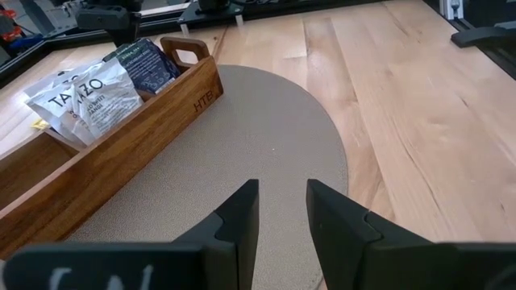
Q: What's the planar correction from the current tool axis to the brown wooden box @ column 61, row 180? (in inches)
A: It's 6.2 inches left and 1.3 inches down.
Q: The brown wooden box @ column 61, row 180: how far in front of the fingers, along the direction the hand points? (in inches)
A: Around 2.9 inches to go.
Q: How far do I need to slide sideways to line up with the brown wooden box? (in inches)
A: Looks like 6.2 inches left.
